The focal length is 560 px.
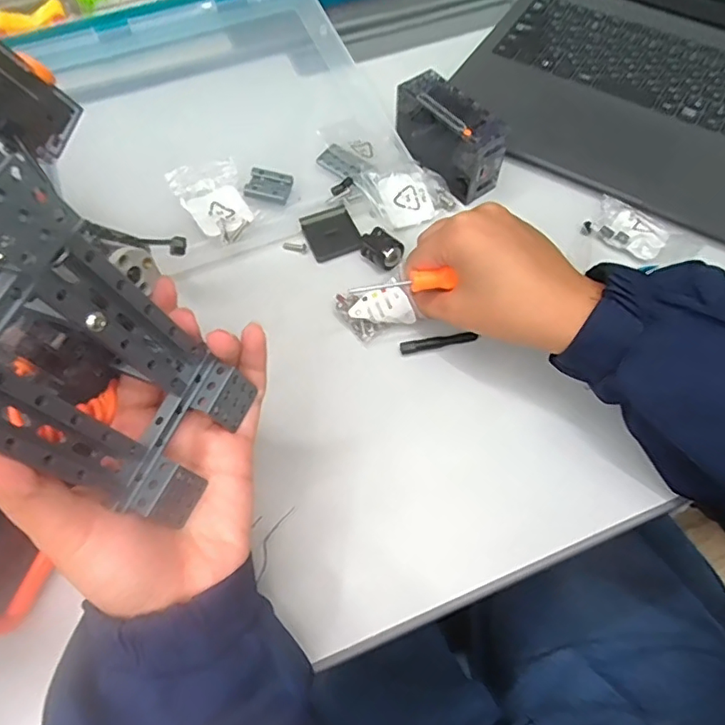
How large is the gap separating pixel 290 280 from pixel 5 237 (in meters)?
0.255

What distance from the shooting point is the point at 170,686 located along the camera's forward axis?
0.221 metres

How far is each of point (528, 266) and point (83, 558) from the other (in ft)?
0.818

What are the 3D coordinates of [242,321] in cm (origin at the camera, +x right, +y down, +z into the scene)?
(-8.4, -2.9, 39.0)

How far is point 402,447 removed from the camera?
345mm

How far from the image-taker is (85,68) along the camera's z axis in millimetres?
479

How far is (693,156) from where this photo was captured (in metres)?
0.458

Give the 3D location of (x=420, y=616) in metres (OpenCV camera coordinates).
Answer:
(0.031, 0.137, 0.300)

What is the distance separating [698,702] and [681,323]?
0.296 metres

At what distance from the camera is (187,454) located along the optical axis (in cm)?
25.7

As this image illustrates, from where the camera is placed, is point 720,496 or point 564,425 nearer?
point 720,496

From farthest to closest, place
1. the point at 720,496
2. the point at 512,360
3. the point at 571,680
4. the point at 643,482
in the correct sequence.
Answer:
1. the point at 571,680
2. the point at 512,360
3. the point at 643,482
4. the point at 720,496

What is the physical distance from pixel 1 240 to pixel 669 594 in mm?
488

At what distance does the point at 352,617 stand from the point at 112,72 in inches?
18.99

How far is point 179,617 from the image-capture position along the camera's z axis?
0.227 metres

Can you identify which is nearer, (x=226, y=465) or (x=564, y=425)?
(x=226, y=465)

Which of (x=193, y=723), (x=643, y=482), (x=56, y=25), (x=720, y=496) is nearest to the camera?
(x=193, y=723)

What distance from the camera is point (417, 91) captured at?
411 mm

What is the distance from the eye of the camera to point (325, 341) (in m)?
0.377

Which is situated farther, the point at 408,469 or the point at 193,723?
the point at 408,469

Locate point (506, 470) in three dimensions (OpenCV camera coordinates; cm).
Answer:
(8.8, 6.6, 33.9)

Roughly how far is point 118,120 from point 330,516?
378 mm

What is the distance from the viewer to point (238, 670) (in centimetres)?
23.1
